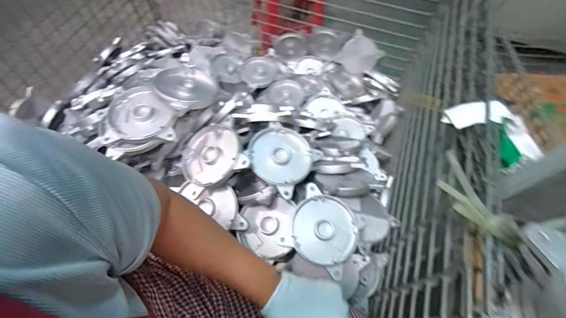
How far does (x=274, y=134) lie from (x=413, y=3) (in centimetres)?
72.9

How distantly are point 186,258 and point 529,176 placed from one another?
1.322 ft

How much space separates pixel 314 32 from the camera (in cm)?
123.0

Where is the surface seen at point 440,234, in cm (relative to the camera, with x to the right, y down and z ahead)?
(24.2, 11.6, 46.3)

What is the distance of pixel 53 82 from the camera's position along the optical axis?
0.955 m

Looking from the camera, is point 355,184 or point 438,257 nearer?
point 438,257

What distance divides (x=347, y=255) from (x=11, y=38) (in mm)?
1055

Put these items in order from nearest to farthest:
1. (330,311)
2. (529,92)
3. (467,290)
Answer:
1. (467,290)
2. (330,311)
3. (529,92)

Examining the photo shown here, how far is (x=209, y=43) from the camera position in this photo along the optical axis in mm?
1306

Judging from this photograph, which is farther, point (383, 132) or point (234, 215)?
point (383, 132)

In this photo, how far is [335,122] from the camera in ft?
3.232

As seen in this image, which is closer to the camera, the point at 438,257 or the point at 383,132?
the point at 438,257

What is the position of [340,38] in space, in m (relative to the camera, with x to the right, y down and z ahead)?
(0.230, -0.478, 1.199)

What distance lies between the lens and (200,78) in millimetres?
706

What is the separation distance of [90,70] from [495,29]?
5.380ft

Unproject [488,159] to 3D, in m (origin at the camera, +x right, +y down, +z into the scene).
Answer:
(0.261, 0.001, 0.384)

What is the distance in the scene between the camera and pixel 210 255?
14.59 inches

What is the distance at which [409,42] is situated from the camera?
1.117m

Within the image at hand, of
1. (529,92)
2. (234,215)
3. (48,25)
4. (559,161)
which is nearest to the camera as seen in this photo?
(559,161)

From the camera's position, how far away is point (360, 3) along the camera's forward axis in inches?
43.44

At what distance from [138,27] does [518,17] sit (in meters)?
1.647

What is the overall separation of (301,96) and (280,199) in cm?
53.1

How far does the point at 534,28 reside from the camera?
1344 mm
